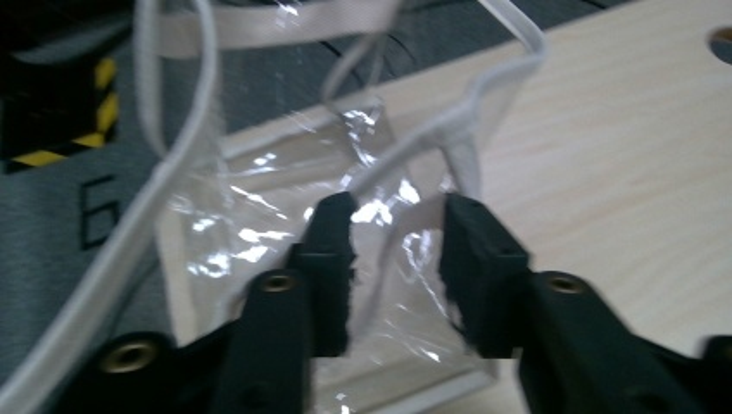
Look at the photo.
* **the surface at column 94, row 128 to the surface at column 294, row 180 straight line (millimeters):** 1165
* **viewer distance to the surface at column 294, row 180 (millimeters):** 329
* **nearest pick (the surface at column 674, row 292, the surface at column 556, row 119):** surface at column 674, row 292
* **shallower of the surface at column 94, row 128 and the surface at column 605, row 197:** surface at column 605, row 197
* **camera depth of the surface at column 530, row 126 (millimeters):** 334
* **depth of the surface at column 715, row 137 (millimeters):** 317
